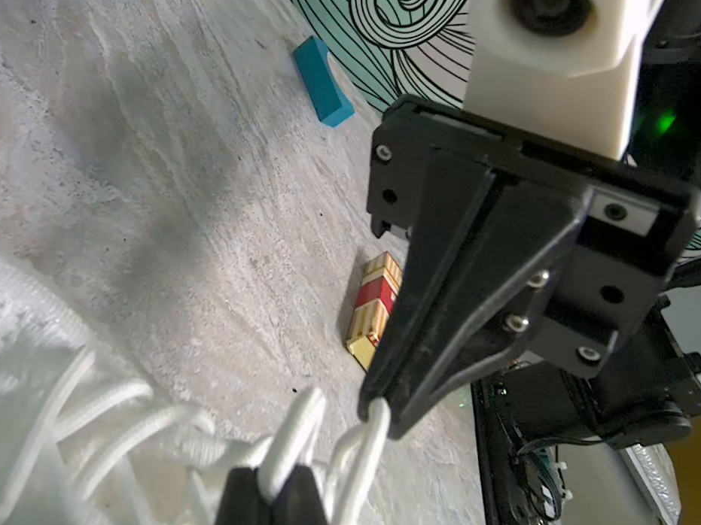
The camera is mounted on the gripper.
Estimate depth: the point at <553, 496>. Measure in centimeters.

about 48.1 centimeters

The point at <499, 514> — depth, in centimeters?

about 41.8 centimeters

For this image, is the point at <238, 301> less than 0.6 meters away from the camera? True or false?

true

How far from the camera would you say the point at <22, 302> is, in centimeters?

about 13.0 centimeters

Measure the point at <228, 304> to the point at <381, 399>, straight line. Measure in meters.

about 0.130 meters

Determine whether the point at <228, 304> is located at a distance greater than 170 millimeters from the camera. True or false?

true

